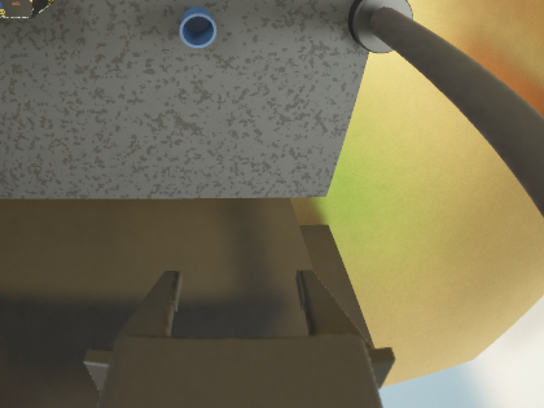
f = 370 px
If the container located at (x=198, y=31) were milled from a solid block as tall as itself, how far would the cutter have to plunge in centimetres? About 5 cm.
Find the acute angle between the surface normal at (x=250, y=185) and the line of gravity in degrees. About 0°.
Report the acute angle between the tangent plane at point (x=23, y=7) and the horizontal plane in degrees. About 1°.
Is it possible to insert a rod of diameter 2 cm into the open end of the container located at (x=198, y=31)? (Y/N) Y.
